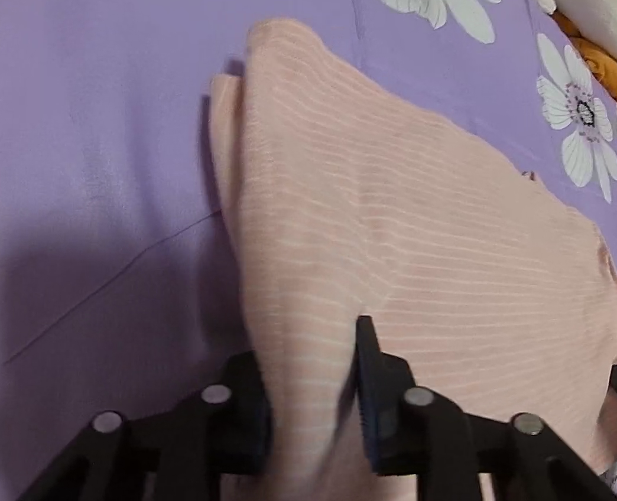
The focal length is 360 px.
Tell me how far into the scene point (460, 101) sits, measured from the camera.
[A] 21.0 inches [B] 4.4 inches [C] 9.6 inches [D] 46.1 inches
C
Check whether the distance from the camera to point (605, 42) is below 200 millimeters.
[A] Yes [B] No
B
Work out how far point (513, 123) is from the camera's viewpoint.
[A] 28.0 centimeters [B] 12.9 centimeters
A
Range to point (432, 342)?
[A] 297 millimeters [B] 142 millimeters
B
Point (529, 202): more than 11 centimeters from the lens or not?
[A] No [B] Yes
B
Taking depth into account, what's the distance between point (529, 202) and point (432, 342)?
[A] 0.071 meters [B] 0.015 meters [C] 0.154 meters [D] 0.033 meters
C
